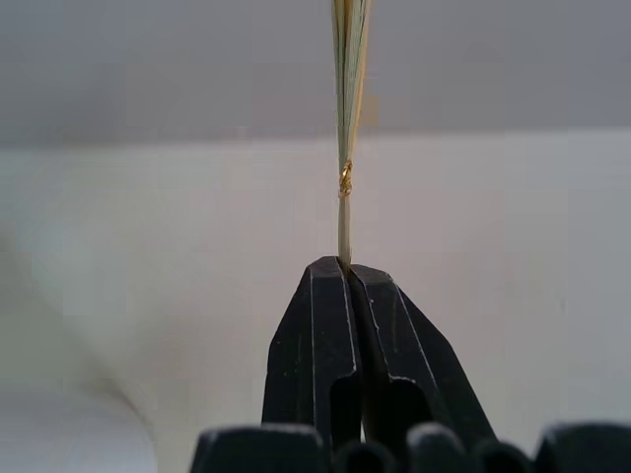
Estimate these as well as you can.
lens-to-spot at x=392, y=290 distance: 3 inches
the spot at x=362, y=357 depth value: 3 inches
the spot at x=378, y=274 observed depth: 3 inches
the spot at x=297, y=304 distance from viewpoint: 3 inches
